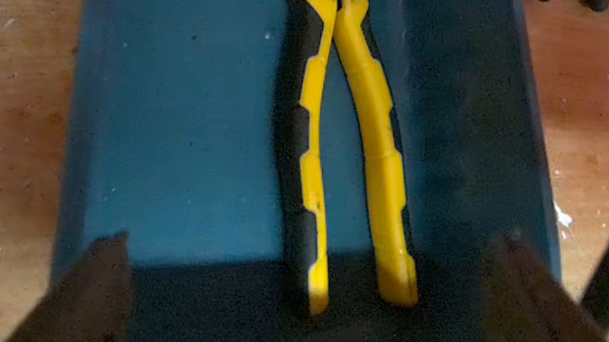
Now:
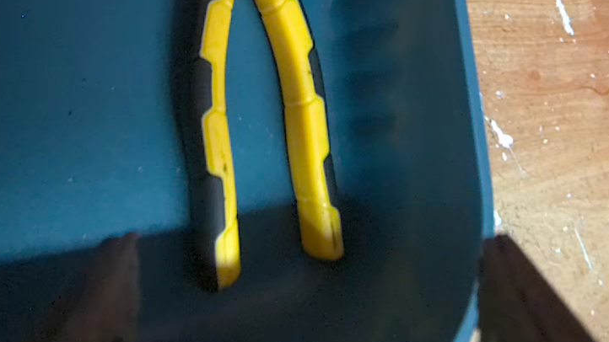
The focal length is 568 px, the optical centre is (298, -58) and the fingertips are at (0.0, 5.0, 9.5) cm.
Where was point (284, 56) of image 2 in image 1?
[367, 113]
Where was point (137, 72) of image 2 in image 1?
[246, 114]
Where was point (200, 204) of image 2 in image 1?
[293, 237]
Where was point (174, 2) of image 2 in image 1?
[277, 58]
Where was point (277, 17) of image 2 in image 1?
[362, 77]
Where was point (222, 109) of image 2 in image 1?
[316, 152]
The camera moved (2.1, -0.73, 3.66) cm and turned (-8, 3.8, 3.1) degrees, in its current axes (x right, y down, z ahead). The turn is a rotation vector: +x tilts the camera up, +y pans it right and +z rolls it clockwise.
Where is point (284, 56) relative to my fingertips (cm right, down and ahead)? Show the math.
In image 1: (367, 113)
Lens distortion: small
With the camera's turn undone = (367, 113) rotated by (8, -3.8, -3.1) degrees = (334, 26)
Shift in x = 334 - 284 = 50 px
Pixels from centre = 334 - 298 = 36 px
Depth = (focal length * move right - pixels from centre * move ahead) / shift = (568 * 2.1 - 36 * 3.66) / 50 = (1192.8 - 131.76) / 50 = 1061.04 / 50 = 21.2 cm
Right of the camera ≈ -0.5 cm
Down from the camera ≈ 4.0 cm
Offset = (right, down, depth) - fingertips = (-0.5, 4.0, 21.2) - (0.0, 5.0, 9.5) = (-0.5, -1.0, 11.7) cm
If I closed now, would that point be between the fingertips? no
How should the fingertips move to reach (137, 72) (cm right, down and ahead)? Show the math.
In image 1: (246, 114)
Lens distortion: small
With the camera's turn undone = (246, 114) rotated by (8, -3.8, -3.1) degrees = (217, 35)
Shift in x = 217 - 137 = 80 px
Pixels from centre = 217 - 298 = -81 px
Depth = (focal length * move right - pixels from centre * move ahead) / shift = (568 * 2.1 - (-81) * 3.66) / 80 = (1192.8 - (-296.46)) / 80 = 1489.26 / 80 = 18.6 cm
Right of the camera ≈ -5.3 cm
Down from the camera ≈ 4.0 cm
Offset = (right, down, depth) - fingertips = (-5.3, 4.0, 18.6) - (0.0, 5.0, 9.5) = (-5.3, -1.0, 9.1) cm
If I closed now, would that point be between the fingertips? no
